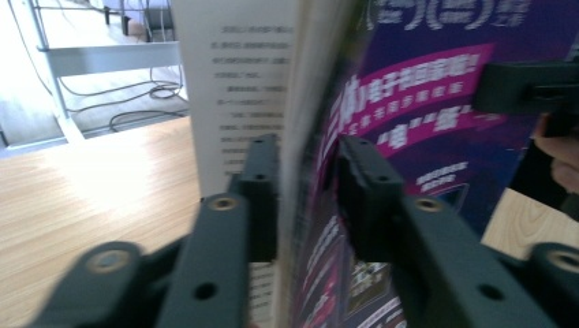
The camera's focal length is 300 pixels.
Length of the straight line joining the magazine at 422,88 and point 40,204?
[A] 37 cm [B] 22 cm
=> A
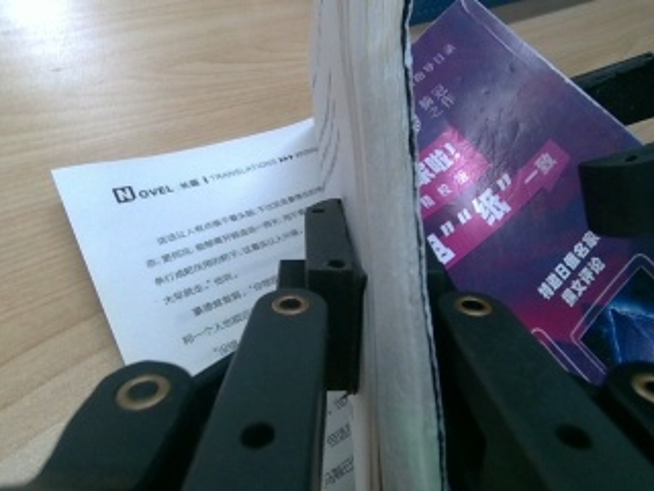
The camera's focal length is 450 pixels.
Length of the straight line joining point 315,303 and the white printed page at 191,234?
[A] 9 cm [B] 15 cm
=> A
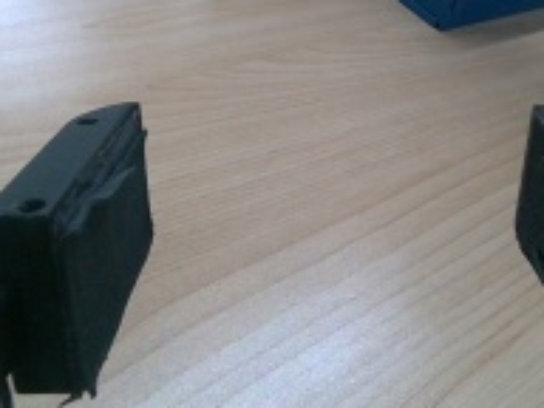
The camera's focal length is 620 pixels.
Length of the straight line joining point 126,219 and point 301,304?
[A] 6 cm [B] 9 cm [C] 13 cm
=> C
